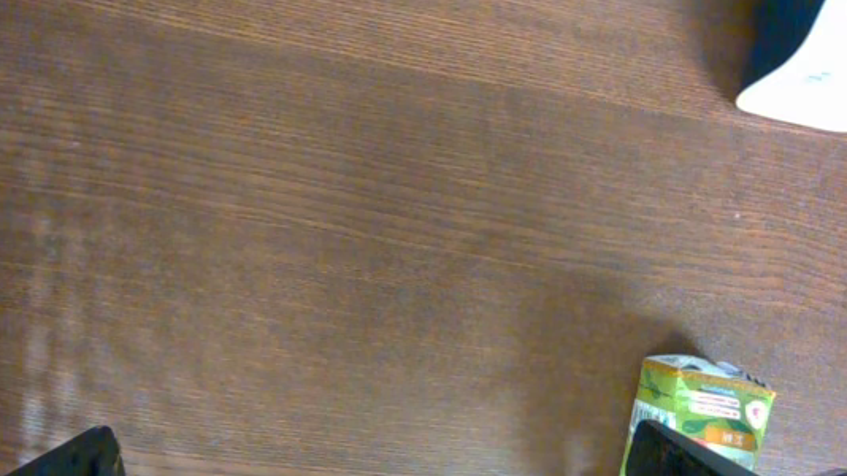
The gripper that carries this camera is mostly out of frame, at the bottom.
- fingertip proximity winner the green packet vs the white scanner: the green packet
